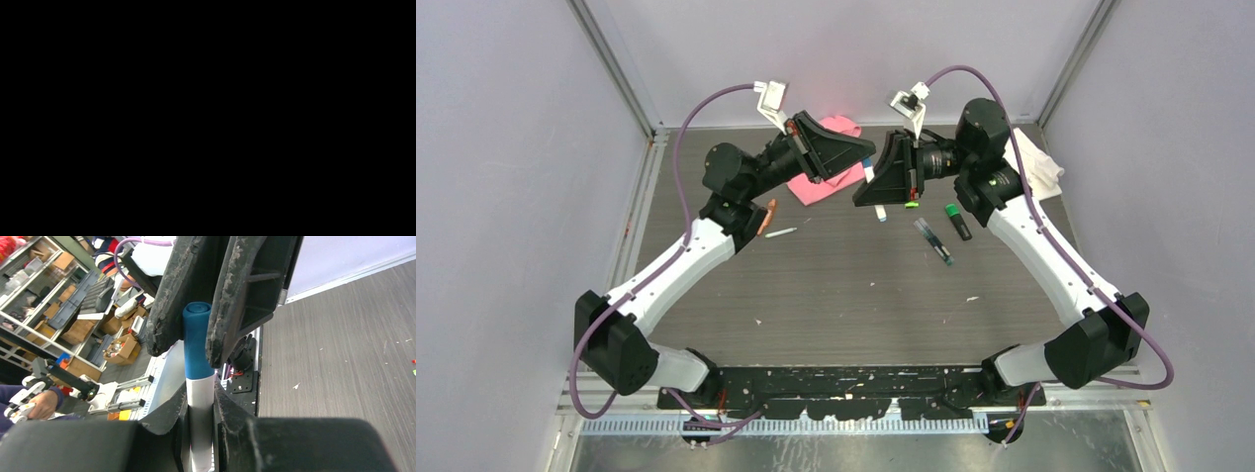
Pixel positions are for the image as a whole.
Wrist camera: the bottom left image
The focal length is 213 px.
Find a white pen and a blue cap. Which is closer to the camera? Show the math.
White pen: pixel (201, 408), depth: about 10.1 cm
Blue cap: pixel (198, 341), depth: about 7.8 cm
Comparison: 7.8 < 10.1
Closer: blue cap
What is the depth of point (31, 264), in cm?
325.3
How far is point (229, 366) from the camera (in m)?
0.710
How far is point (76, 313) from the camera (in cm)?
355.9
